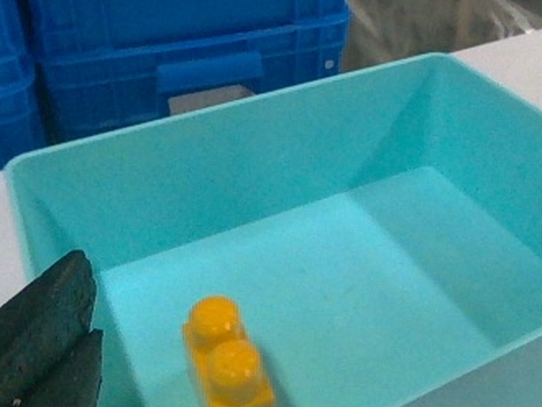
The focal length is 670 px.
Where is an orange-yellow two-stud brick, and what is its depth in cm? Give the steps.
Location: (229, 397)
Edges: (202, 384), (265, 367)
Size in pixels = √((265 − 202)² + (384 − 367)²) = 65 px
Physical size ≈ 3.1 cm
Depth = focal length × physical size / size in pixels = 670 × 3.1 / 65 = 32.0 cm
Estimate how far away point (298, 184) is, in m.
0.479
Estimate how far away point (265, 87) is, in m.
0.691
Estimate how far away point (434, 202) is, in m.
0.493
